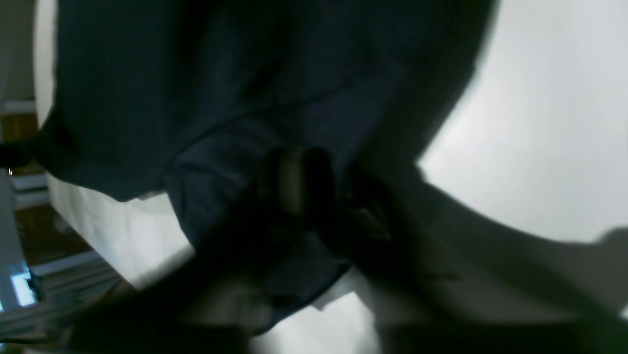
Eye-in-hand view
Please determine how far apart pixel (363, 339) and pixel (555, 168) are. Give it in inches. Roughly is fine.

~4 inches

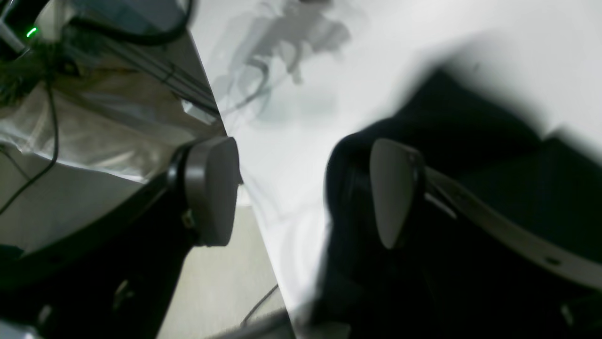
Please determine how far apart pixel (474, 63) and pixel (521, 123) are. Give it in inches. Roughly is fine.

~3 inches

